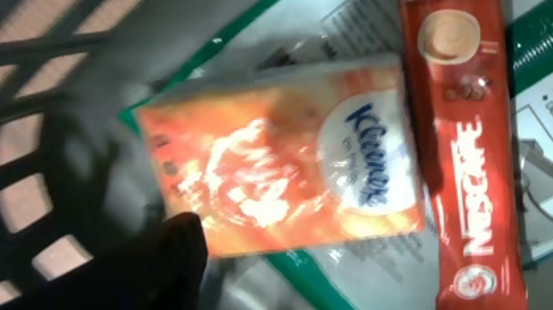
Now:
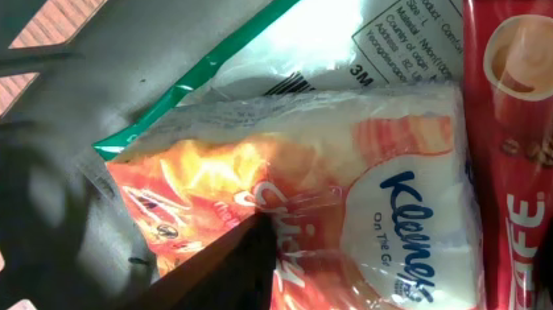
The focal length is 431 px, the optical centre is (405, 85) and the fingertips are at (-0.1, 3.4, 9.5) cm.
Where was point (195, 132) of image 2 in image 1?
[207, 89]
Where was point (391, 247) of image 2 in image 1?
[357, 165]
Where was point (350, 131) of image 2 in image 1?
[326, 78]
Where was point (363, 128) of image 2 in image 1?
[335, 76]
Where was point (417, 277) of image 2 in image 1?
[376, 187]
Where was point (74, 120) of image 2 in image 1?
[101, 95]
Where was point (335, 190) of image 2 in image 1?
[313, 122]
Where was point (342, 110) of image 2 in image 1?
[318, 68]
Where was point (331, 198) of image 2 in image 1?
[310, 128]
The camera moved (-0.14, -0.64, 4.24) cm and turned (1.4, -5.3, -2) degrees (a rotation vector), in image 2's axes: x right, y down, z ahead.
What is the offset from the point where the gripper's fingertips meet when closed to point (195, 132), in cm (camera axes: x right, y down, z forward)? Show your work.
In image 1: (207, 89)
Lens distortion: small
Corrected for the turn = (207, 89) rotated by (-1.4, 5.3, 2) degrees = (253, 93)
Shift in x = 253 - 195 = 58 px
Pixels from centre = 253 - 405 = -152 px
Depth = (focal length * move right - pixels from centre * move ahead) / shift = (431 * (-0.14) - (-152) * 4.24) / 58 = (-60.34 - (-644.48)) / 58 = 584.14 / 58 = 10.1 cm
Right of the camera = (x - centre x) * depth / focal length = (195 - 405) * 10.1 / 431 = -4.9 cm
Down from the camera = (y - centre y) * depth / focal length = (132 - 85) * 10.1 / 431 = 1.1 cm
Offset = (right, down, depth) - fingertips = (-4.9, 1.1, 10.1) - (-0.1, 3.4, 9.5) = (-4.8, -2.3, 0.6) cm
Between the fingers? maybe
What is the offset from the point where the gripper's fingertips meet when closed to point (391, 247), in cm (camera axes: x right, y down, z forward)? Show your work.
In image 1: (357, 165)
Lens distortion: small
Corrected for the turn = (357, 165) rotated by (-1.4, 5.3, 2) degrees = (394, 174)
Shift in y = 174 - 247 = -73 px
Pixels from centre = 174 - 85 = 89 px
Depth = (focal length * move down - pixels from centre * move ahead) / shift = (431 * (-0.64) - 89 * 4.24) / (-73) = (-275.84 - 377.36) / (-73) = -653.2 / (-73) = 8.9 cm
Right of the camera = (x - centre x) * depth / focal length = (391 - 405) * 8.9 / 431 = -0.3 cm
Down from the camera = (y - centre y) * depth / focal length = (247 - 85) * 8.9 / 431 = 3.3 cm
Offset = (right, down, depth) - fingertips = (-0.3, 3.3, 8.9) - (-0.1, 3.4, 9.5) = (-0.2, -0.1, -0.6) cm
Between the fingers? yes
